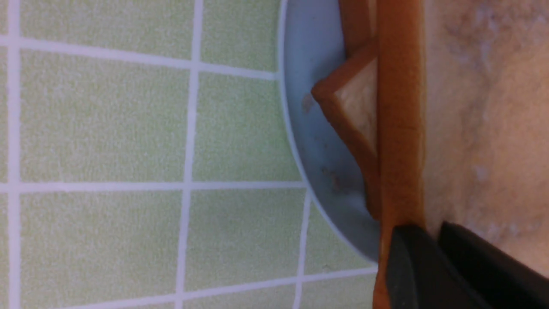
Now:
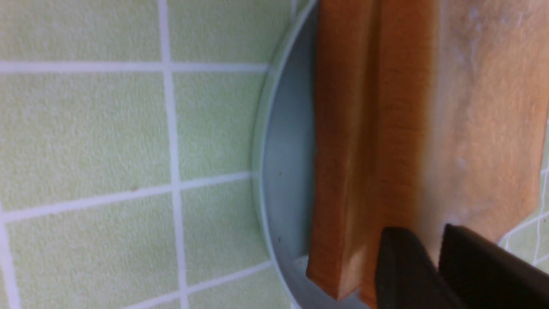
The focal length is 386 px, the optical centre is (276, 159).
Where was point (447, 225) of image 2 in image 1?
on the gripper
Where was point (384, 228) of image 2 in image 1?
on the gripper
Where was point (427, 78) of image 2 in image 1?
moved
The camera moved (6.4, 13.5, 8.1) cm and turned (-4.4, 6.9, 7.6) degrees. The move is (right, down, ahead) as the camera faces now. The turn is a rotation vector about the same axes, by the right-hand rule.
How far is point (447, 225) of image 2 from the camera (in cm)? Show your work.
Same point in image 1: it moves with the camera, so can't triangulate
Depth ≈ 11.4 cm
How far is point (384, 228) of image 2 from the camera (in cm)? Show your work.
Same point in image 1: it moves with the camera, so can't triangulate
Depth ≈ 11.4 cm
